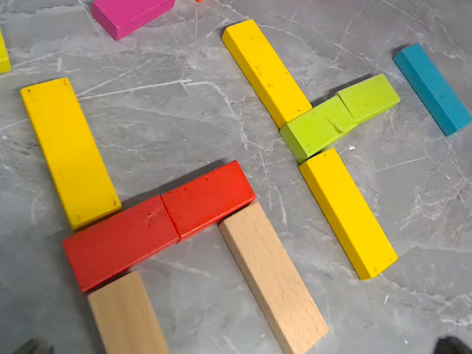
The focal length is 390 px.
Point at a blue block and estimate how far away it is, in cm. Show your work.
Pixel: (432, 89)
Edges: (403, 47), (461, 129)
Size in pixels = sqrt((461 - 403)^2 + (129 - 47)^2) = 100 px
Actual size ≈ 9.2 cm
Depth = focal length * actual size / size in pixels = 390 * 9.2 / 100 = 35.9 cm
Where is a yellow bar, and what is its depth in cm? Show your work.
Pixel: (70, 152)
Edges: (44, 82), (98, 219)
Size in pixels = sqrt((98 - 44)^2 + (219 - 82)^2) = 147 px
Actual size ≈ 9.1 cm
Depth = focal length * actual size / size in pixels = 390 * 9.1 / 147 = 24.1 cm
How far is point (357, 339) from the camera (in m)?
0.266
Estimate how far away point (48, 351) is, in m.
0.082
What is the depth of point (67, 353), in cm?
21.0
